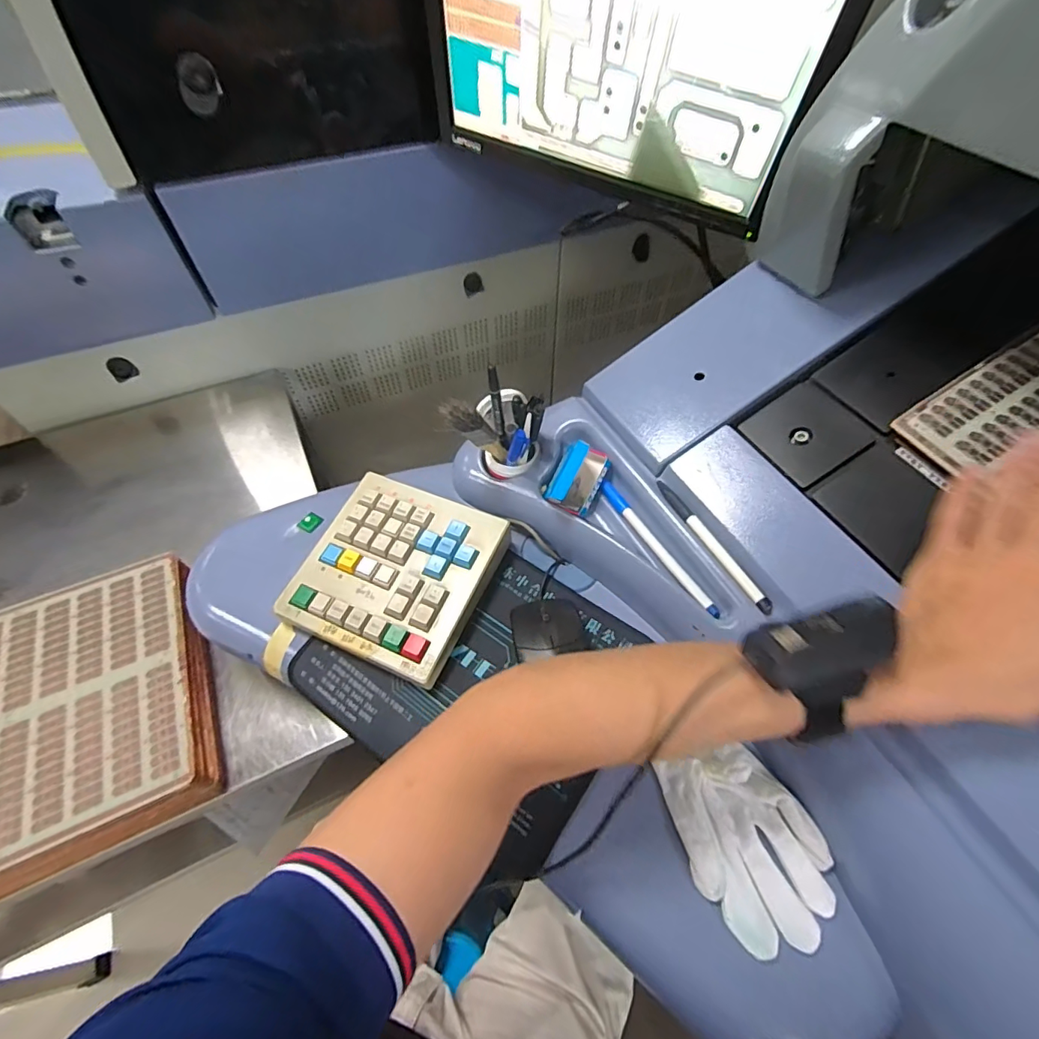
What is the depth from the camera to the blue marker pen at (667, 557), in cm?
42.4
